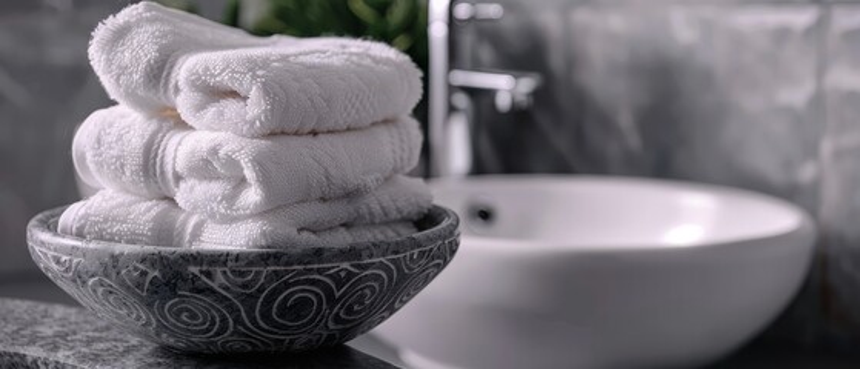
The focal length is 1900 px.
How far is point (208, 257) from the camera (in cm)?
104.5
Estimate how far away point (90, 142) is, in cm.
113.9
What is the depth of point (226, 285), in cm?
105.2
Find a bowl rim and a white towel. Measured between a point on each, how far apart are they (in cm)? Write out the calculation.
Bowl rim: at (300, 254), depth ≈ 105.7 cm
White towel: at (251, 229), depth ≈ 106.8 cm
Gap in the image plane ≈ 3.2 cm
Depth gap = 106.8 - 105.7 = 1.1 cm
Straight-line distance = √(gap in the image plane² + depth gap²) = √(3.2² + 1.1²) = 3.4 cm
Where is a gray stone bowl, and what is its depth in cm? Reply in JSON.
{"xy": [243, 286], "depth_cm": 105.3}
